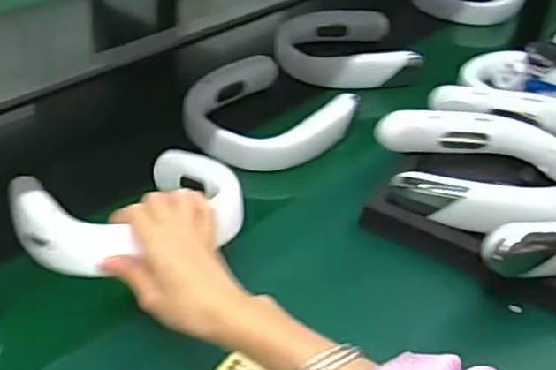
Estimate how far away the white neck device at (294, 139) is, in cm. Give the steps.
Endpoints: (182, 108), (357, 108)
Physical span: about 23.1 cm
Span in the image = 357 - 182 = 175 px
Focal length: about 630 px
Depth = focal length * physical span / span in the image = 630 * 23.1 / 175 = 83.2 cm
